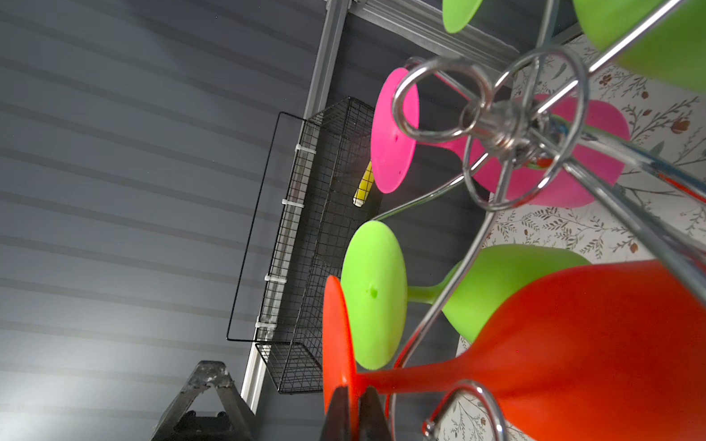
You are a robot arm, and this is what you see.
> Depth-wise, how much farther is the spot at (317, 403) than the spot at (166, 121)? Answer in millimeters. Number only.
75
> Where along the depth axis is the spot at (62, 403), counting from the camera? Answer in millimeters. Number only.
451
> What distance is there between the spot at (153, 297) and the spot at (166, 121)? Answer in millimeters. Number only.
264
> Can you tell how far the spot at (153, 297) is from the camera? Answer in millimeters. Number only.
485
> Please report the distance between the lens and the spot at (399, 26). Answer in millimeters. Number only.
581
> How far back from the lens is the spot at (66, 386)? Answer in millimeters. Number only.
453
